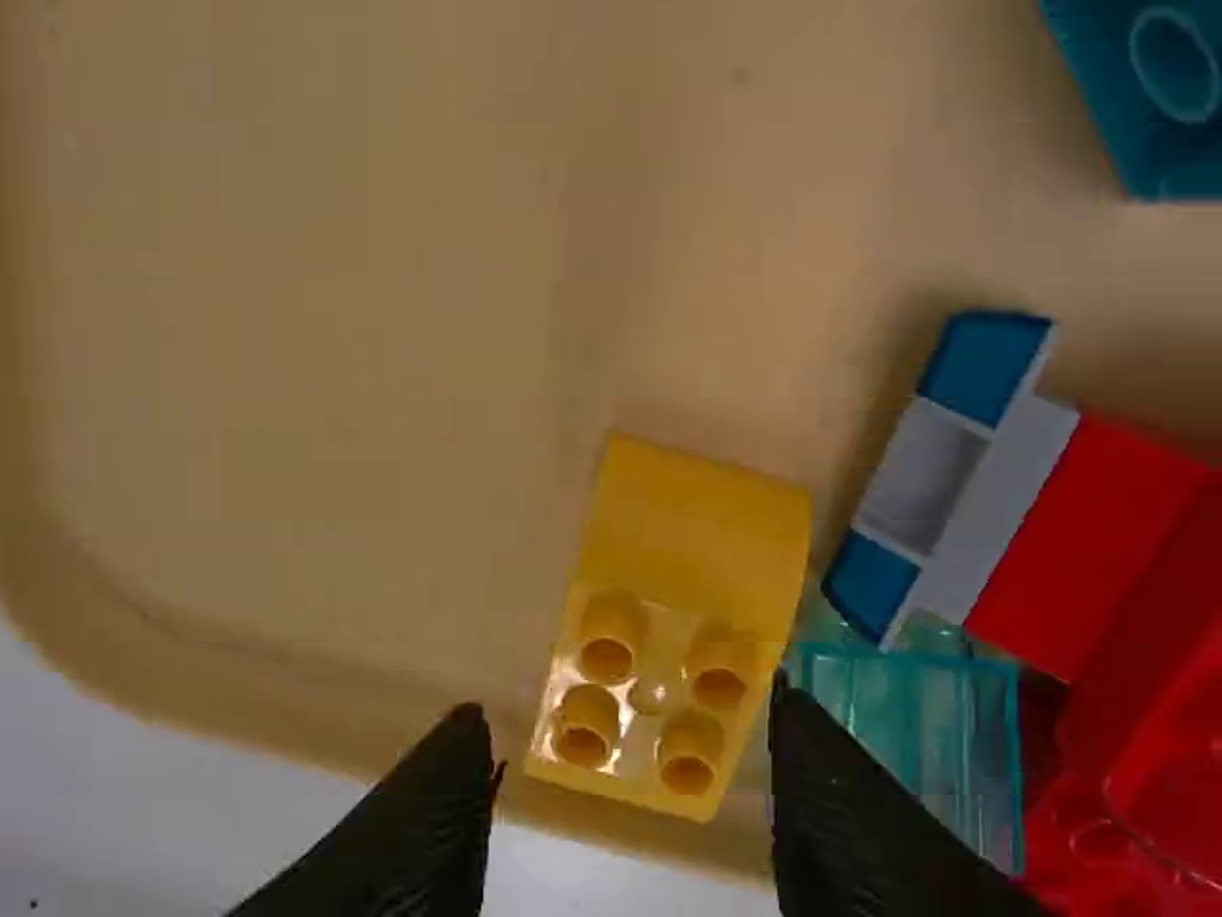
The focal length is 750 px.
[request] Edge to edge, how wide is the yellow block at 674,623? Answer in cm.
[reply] roughly 3.2 centimetres
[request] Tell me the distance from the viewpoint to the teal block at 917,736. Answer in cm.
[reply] That's 11.4 centimetres.
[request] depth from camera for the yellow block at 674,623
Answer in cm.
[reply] It's roughly 10.7 centimetres from the lens.
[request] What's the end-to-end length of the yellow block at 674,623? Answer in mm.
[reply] Roughly 56 millimetres at its longest.
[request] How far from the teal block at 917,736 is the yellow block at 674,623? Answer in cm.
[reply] About 4.3 centimetres.
